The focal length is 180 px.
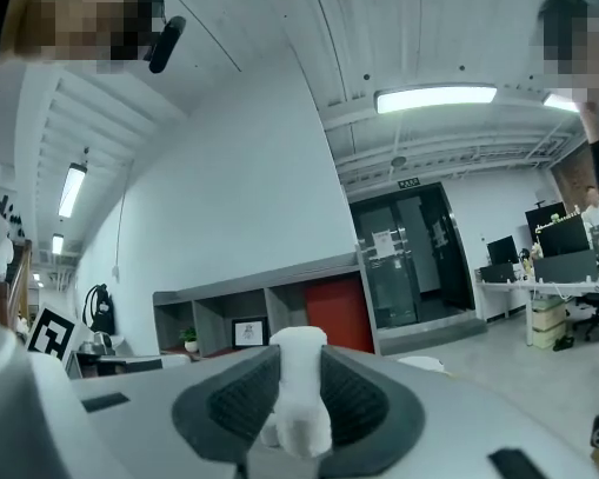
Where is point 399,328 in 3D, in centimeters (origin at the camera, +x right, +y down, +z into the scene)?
(175.5, 153.1, 261.9)

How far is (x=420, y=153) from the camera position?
2033 millimetres

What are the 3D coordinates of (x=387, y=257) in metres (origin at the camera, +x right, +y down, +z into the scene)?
(1.601, 0.299, 3.018)

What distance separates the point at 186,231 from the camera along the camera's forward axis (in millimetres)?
841

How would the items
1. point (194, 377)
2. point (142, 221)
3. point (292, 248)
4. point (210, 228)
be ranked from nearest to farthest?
point (194, 377) → point (292, 248) → point (210, 228) → point (142, 221)

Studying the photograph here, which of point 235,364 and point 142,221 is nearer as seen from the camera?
point 235,364

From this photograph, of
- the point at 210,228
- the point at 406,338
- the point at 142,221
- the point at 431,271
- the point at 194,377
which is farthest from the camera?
the point at 431,271

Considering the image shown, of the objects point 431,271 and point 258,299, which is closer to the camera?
point 258,299

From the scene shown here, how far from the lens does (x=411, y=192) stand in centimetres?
309.0

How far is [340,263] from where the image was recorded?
52.3 cm

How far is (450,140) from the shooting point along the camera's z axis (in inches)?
71.55

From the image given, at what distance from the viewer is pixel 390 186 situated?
8.962 feet

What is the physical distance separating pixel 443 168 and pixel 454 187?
50.0cm

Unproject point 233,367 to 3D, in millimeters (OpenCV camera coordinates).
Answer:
(-32, 60, 68)

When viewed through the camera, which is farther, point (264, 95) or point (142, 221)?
point (142, 221)

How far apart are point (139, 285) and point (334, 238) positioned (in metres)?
1.310

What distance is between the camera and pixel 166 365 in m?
0.135

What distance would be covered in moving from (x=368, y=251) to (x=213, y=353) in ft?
9.990

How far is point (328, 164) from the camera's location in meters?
0.643

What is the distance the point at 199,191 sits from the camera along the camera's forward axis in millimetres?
872

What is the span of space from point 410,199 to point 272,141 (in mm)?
3500

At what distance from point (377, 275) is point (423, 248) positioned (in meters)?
1.149

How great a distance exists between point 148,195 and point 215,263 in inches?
39.52
